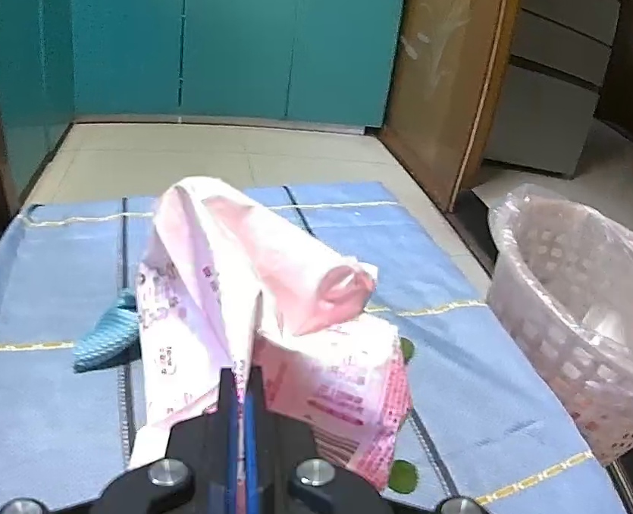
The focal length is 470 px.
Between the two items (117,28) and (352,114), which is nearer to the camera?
(117,28)

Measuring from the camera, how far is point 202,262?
135mm

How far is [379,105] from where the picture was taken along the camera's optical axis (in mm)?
1892

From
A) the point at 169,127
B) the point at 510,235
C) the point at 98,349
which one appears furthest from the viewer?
the point at 169,127

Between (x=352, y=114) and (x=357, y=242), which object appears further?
(x=352, y=114)

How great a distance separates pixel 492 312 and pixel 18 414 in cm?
38.6

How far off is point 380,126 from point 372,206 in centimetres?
157.4

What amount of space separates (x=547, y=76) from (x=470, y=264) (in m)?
0.98

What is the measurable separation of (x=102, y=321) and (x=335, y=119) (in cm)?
173.3

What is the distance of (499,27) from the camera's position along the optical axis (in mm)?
1269

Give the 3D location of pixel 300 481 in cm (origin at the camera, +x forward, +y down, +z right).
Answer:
(7.5, 3.9, -0.2)

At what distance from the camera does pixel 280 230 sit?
0.14 metres

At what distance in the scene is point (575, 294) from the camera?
447 mm

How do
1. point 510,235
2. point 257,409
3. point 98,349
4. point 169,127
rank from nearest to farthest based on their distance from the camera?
1. point 257,409
2. point 98,349
3. point 510,235
4. point 169,127

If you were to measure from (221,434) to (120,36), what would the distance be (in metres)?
1.82

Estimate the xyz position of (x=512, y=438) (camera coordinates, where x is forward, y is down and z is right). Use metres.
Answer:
(0.294, 0.125, 0.144)

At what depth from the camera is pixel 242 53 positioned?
166.5 centimetres

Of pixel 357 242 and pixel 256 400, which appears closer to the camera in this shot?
pixel 256 400

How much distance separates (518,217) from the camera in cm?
43.7

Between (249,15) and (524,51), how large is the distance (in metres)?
1.08

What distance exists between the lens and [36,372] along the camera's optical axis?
0.27 m

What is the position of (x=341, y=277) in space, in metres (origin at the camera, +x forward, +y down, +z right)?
(0.139, 0.006, 0.007)

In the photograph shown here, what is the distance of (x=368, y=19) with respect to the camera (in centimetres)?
166.8
